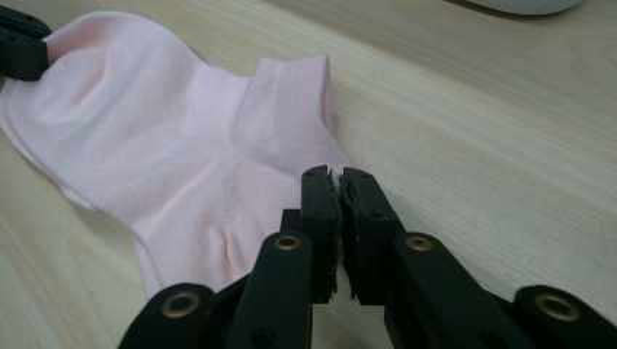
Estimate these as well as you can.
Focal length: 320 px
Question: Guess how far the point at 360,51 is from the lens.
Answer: ~5.9 inches

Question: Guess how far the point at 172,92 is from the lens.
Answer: ~5.4 inches

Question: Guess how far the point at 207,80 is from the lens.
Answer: ~5.6 inches

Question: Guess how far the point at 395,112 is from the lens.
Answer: ~5.2 inches

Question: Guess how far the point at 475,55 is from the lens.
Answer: ~5.4 inches

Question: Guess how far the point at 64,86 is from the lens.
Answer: ~5.8 inches

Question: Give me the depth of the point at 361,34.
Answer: ~6.0 inches

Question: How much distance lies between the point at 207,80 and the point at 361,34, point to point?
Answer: ~3.0 inches

